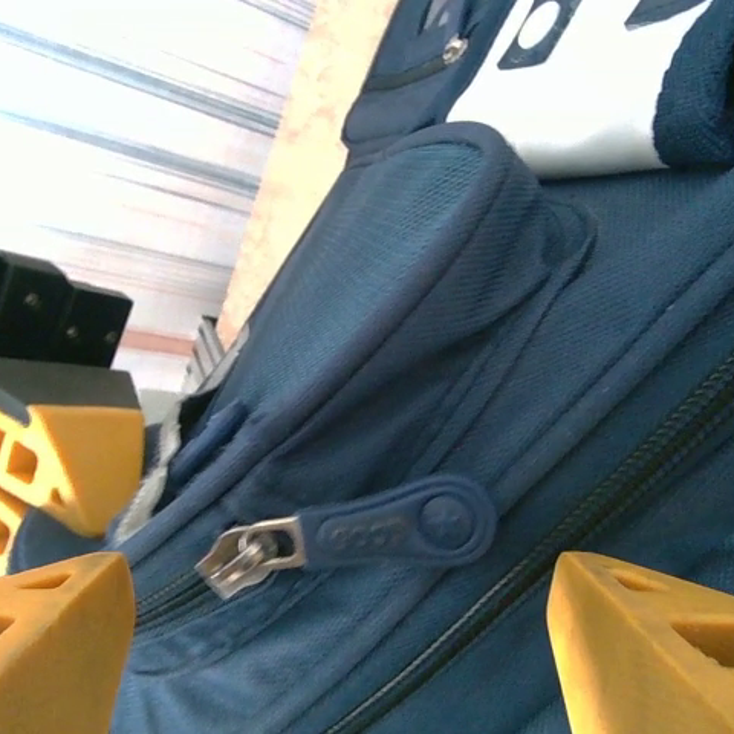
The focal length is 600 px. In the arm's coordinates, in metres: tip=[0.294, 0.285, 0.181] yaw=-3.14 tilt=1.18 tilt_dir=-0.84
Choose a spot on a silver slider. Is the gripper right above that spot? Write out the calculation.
Silver slider: at (253, 555)
Going straight down, the gripper lands at: (412, 589)
Gap right in the image ≈ -0.014 m
Gap up in the image ≈ 0.006 m
Image right, in the arm's axes = (cos(yaw), sin(yaw)) = (cos(-3.14), sin(-3.14)) = (-1.000, -0.002)
Image up, in the arm's axes = (-sin(yaw), cos(yaw)) = (0.002, -1.000)
Move = gap right × image right + gap up × image up = -0.014 × (-1.000, -0.002) + 0.006 × (0.002, -1.000) = (0.014, -0.006) m
New position = tip + move = (0.294, 0.285) + (0.014, -0.006) = (0.308, 0.279) m
Length of the move = √(0.014² + (-0.006)²) = 0.015 m
Lined up (within 0.02 m)? 0.015 < 0.02, so yes
